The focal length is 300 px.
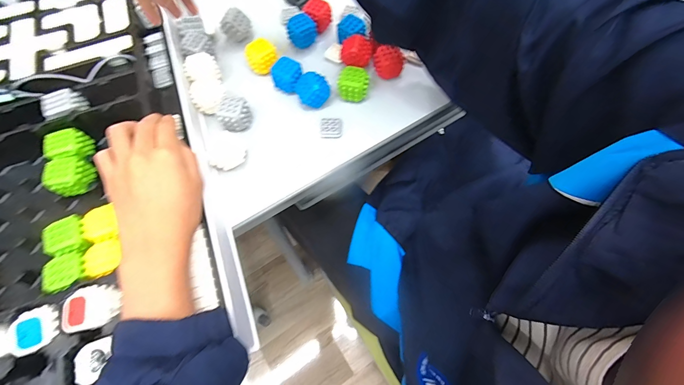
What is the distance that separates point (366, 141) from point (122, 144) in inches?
10.15

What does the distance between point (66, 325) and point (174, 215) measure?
0.127 metres

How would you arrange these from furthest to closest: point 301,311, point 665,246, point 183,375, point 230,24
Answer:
1. point 301,311
2. point 230,24
3. point 183,375
4. point 665,246

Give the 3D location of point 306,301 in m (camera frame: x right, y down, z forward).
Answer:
(-0.105, 0.325, 0.903)

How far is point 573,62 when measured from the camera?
20.4 centimetres

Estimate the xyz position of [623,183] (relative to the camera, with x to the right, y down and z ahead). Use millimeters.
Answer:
(157, -5, 169)

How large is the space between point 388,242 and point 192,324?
1.044 feet

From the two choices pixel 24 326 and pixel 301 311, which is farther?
pixel 301 311

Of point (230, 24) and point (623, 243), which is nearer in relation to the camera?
point (623, 243)

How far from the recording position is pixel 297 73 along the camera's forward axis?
385 mm

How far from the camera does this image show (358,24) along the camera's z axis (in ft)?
1.302

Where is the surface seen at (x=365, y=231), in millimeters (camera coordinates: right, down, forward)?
(37, 63, 486)

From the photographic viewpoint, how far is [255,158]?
14.79 inches

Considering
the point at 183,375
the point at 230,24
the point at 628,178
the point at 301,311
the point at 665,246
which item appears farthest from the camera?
the point at 301,311

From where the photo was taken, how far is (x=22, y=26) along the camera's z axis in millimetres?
398

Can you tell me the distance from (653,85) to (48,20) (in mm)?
634

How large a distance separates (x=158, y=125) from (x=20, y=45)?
27.5 cm

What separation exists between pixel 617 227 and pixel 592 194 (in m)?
0.041

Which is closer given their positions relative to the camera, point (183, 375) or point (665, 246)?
point (665, 246)

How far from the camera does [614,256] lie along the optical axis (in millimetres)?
155

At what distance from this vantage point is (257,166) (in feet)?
1.227

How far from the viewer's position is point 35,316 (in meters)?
0.257

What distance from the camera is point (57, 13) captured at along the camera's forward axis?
1.334 feet
